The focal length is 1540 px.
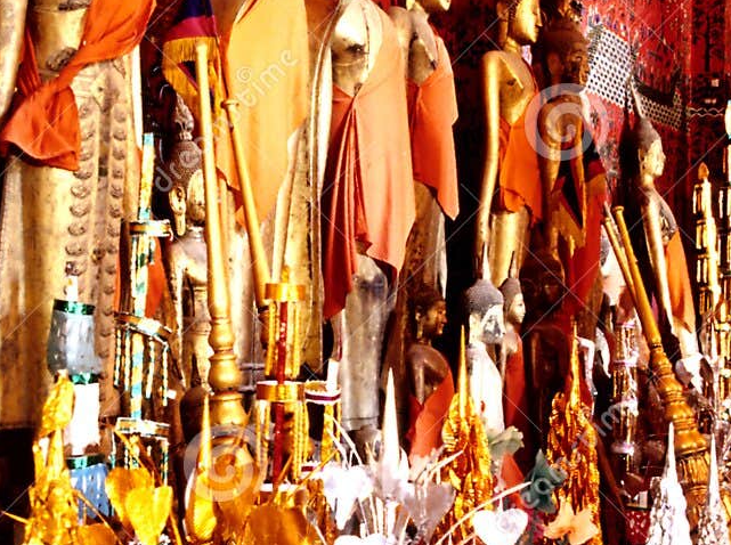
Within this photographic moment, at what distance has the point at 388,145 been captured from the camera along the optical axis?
3936 millimetres

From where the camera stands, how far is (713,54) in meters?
7.73

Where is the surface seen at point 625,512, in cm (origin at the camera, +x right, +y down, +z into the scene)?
(43, 39, 250)

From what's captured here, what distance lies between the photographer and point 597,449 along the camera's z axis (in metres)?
2.00

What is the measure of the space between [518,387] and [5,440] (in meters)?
2.38

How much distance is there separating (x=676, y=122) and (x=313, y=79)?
4166mm

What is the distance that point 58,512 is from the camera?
117 centimetres

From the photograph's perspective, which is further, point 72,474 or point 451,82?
point 451,82

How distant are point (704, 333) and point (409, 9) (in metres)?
1.43

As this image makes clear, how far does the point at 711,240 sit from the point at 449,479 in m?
4.00

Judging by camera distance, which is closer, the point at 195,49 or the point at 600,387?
the point at 195,49

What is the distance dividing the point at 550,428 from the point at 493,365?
1641 mm

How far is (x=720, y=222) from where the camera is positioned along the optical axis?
5.96 metres

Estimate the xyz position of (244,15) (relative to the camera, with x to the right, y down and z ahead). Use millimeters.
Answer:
(-256, -546, 3288)

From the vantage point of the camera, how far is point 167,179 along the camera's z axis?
3.28 meters

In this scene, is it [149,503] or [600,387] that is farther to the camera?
[600,387]

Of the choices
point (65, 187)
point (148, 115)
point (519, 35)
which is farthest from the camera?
point (519, 35)

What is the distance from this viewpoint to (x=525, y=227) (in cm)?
488

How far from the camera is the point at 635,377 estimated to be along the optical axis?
3424mm

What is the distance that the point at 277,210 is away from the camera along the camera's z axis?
355 centimetres

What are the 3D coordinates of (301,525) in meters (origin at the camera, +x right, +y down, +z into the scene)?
(-0.05, 0.22, 1.30)

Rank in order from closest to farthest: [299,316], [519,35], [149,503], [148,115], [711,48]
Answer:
[149,503] → [299,316] → [148,115] → [519,35] → [711,48]

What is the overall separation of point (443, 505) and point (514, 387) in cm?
320
